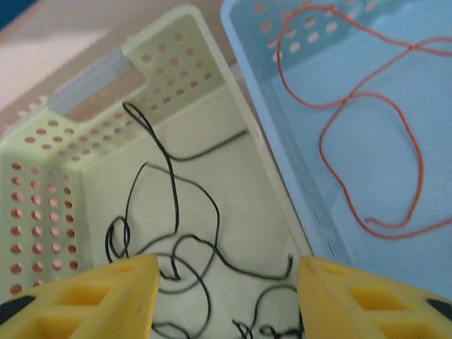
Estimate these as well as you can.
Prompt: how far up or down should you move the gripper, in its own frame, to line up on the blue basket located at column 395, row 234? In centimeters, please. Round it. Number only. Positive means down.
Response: 4

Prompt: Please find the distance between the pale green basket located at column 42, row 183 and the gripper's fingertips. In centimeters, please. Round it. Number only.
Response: 24

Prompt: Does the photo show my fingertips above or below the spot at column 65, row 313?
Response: above

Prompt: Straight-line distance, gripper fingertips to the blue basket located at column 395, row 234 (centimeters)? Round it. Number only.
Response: 13

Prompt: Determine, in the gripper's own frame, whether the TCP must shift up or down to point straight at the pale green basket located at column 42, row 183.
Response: down

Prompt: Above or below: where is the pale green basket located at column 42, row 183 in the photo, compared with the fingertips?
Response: above

